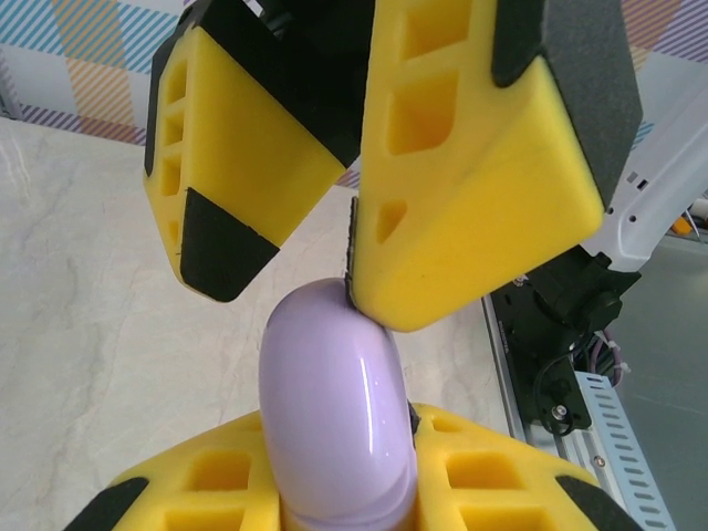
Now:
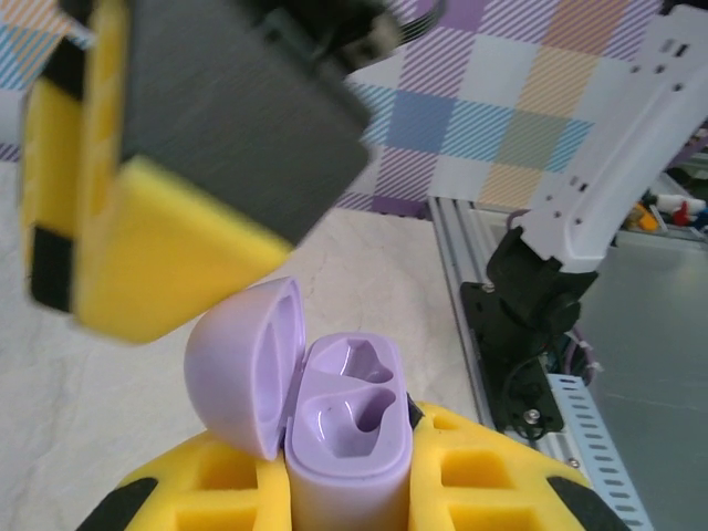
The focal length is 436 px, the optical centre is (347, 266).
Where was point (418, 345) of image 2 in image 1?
[446, 334]
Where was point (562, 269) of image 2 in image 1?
[610, 266]
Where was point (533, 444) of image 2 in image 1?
[559, 440]
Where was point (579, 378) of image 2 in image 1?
[605, 378]
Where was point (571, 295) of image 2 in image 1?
[612, 294]
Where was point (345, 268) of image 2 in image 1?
hidden
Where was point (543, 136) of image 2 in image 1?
hidden
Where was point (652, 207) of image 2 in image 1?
[687, 212]
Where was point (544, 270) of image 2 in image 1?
[592, 266]
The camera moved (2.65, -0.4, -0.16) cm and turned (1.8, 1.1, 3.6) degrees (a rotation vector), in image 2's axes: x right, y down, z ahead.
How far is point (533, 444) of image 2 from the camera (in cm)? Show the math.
In image 1: (559, 440)
Lens distortion: small
Without the rotation = (559, 440) rotated by (-1.8, -1.1, -3.6) degrees = (562, 441)
Shift in x = 562 - 533 = 29 px
Pixels from centre = 562 - 347 = 215 px
Depth = (focal length * move right - pixels from centre * move ahead) / shift = (436 * 2.65 - 215 * (-0.16)) / 29 = (1155.4 - (-34.4)) / 29 = 1189.8 / 29 = 41.0 cm
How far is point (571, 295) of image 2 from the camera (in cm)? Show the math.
In image 1: (612, 294)
Lens distortion: small
Without the rotation = (612, 294) rotated by (-1.8, -1.1, -3.6) degrees = (603, 291)
Shift in x = 603 - 571 = 32 px
Pixels from centre = 603 - 347 = 256 px
Depth = (focal length * move right - pixels from centre * move ahead) / shift = (436 * 2.65 - 256 * (-0.16)) / 32 = (1155.4 - (-40.96)) / 32 = 1196.36 / 32 = 37.4 cm
